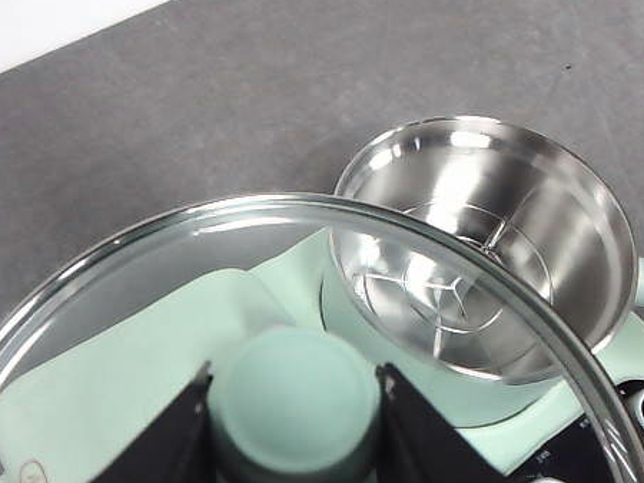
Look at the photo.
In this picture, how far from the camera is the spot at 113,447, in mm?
147 millimetres
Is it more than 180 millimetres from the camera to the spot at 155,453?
no
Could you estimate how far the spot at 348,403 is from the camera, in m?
0.107 metres
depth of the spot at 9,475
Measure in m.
0.139 metres
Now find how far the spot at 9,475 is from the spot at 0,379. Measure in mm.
22 millimetres
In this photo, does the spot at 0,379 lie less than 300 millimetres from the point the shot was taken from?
yes
